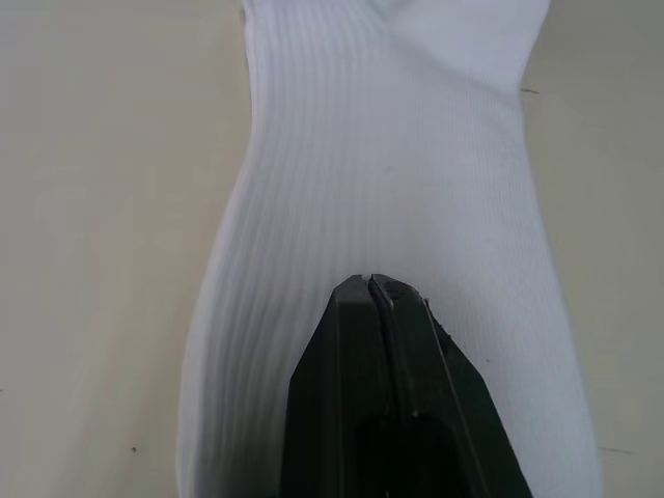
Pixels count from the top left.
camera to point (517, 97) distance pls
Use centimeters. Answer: Close to 13 centimeters.
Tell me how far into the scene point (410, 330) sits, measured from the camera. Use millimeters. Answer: 67 millimeters from the camera.
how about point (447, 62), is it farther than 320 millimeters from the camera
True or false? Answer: false
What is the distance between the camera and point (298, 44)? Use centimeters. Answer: Roughly 12 centimeters.
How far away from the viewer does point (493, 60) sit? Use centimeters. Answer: Somewhere near 14 centimeters.
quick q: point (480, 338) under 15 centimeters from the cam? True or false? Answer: true
